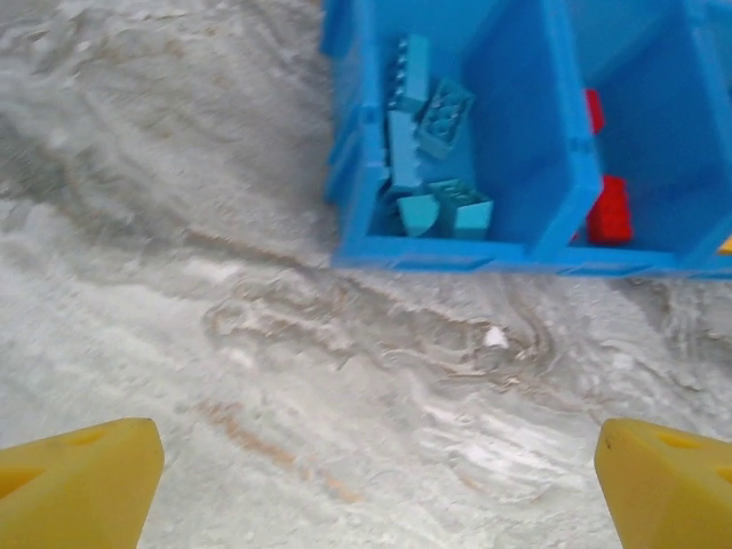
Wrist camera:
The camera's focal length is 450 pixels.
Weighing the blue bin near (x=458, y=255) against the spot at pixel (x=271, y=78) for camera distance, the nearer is the blue bin near (x=458, y=255).
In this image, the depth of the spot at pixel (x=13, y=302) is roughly twenty-seven centimetres.
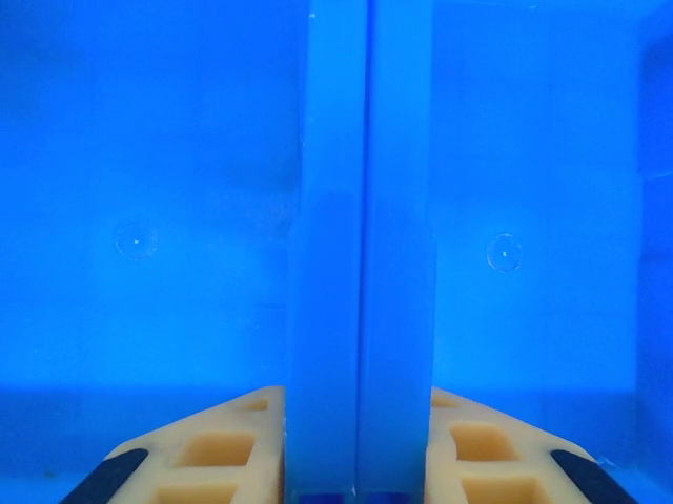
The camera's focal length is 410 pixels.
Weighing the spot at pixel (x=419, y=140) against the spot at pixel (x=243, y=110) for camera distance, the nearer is the spot at pixel (x=419, y=140).
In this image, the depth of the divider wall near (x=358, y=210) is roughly six centimetres.
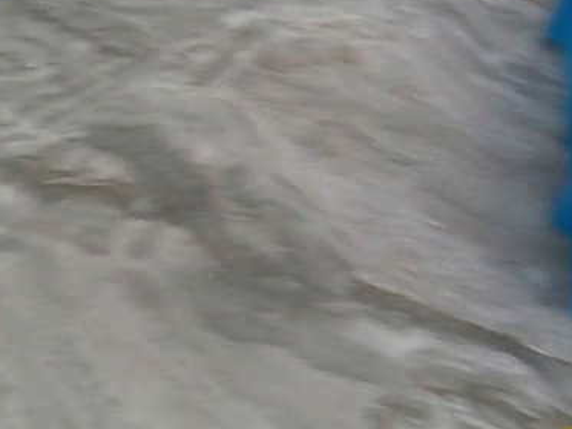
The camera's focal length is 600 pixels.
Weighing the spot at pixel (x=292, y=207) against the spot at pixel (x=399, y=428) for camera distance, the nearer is the spot at pixel (x=399, y=428).
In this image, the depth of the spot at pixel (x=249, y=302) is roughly twenty-eight centimetres.
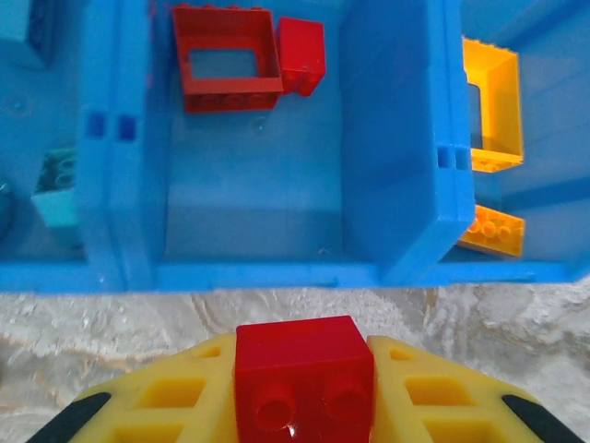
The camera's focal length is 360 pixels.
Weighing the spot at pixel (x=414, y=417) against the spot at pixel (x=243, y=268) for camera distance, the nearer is the spot at pixel (x=414, y=417).
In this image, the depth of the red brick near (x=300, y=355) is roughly eight centimetres.
